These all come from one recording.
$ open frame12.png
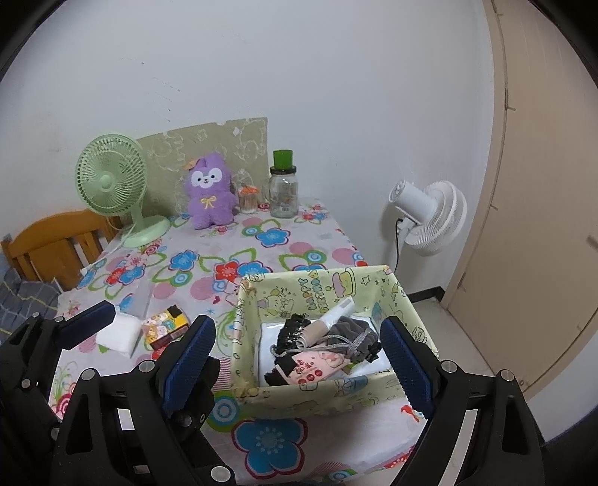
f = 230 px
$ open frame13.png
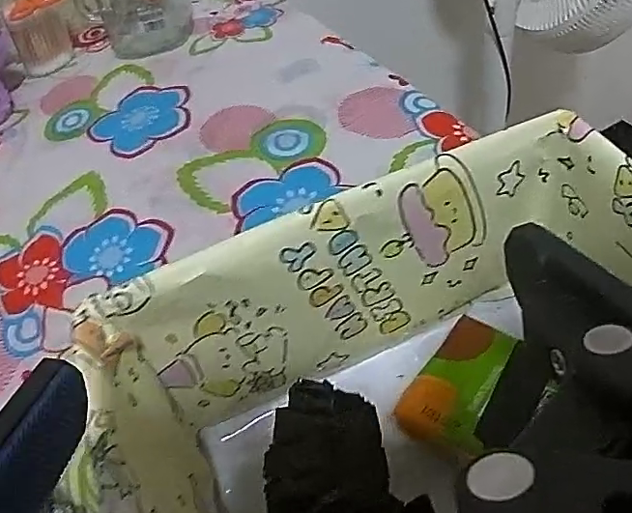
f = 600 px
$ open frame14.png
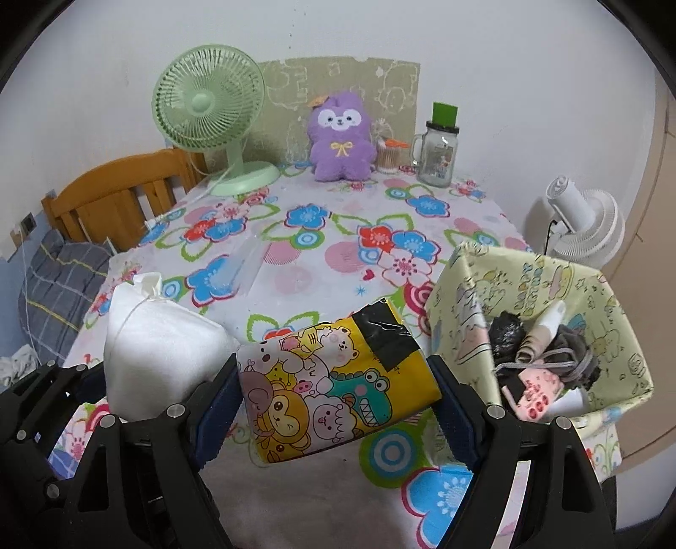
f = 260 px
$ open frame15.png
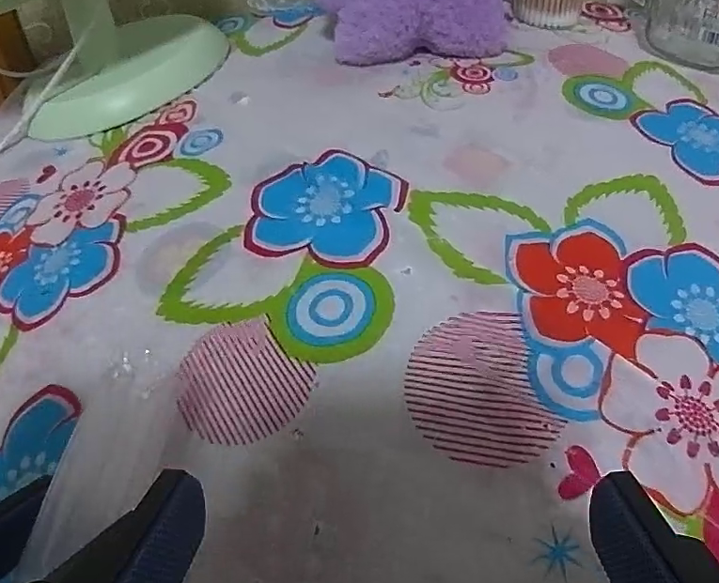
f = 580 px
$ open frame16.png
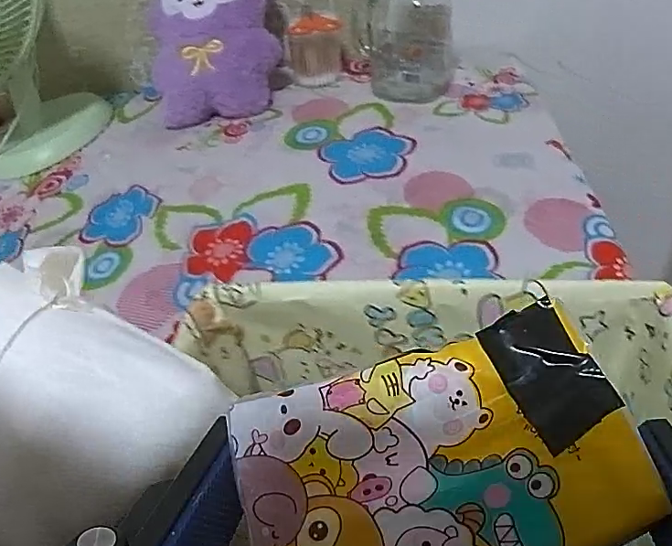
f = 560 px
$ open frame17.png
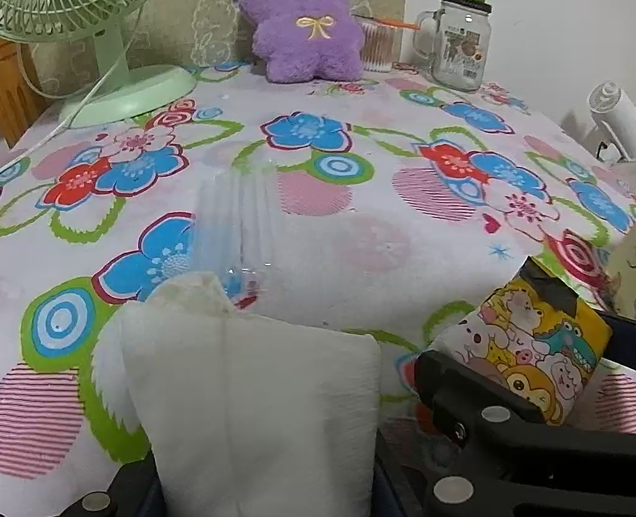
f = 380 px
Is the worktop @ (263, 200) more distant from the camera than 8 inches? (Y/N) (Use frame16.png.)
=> Y
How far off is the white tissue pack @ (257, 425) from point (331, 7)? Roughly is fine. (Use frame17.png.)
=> 19 inches
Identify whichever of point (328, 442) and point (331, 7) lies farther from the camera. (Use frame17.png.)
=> Point (331, 7)
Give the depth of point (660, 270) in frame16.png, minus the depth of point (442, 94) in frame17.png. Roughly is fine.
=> 17 inches
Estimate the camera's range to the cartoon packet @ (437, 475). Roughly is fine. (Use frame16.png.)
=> 4 inches
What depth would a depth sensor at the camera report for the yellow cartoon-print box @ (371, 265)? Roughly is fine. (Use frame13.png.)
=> 8 inches
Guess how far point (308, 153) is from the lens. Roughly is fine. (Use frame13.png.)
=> 15 inches
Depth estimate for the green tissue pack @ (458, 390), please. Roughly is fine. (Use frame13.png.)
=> 8 inches
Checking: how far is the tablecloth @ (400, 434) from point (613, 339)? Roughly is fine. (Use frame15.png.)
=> 3 inches
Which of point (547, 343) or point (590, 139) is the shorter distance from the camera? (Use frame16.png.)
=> Point (547, 343)
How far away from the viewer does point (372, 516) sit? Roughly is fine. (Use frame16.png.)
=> 4 inches
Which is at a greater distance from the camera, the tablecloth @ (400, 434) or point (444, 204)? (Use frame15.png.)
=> Point (444, 204)
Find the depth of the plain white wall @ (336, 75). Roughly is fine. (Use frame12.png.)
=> 22 inches
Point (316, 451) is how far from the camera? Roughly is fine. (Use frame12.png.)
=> 7 inches
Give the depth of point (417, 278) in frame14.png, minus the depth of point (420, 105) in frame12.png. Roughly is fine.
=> -13 inches
